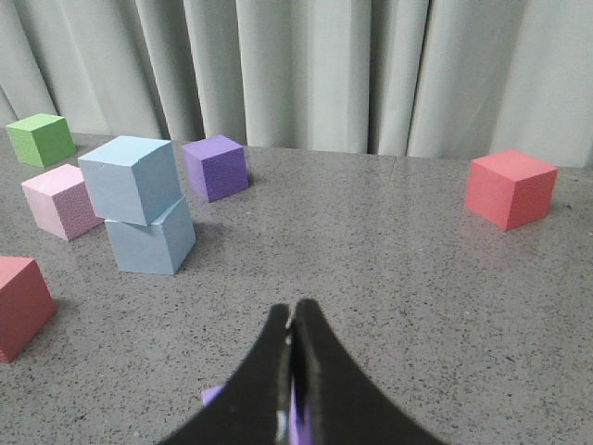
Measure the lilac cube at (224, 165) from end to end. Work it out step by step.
True span ≈ 8.0 cm
Opposite edges: (187, 176), (245, 160)
Apparent span = √((245 - 187)² + (176 - 160)²) = 60 px
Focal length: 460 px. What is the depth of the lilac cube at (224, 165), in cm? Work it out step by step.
Distance = focal length × true span / apparent span = 460 × 8.0 / 60 = 61.3 cm
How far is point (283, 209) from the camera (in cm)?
55.6
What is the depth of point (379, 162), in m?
0.65
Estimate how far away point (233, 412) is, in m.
0.07
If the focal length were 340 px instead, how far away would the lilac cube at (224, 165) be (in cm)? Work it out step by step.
Distance = focal length × true span / apparent span = 340 × 8.0 / 60 = 45.3 cm
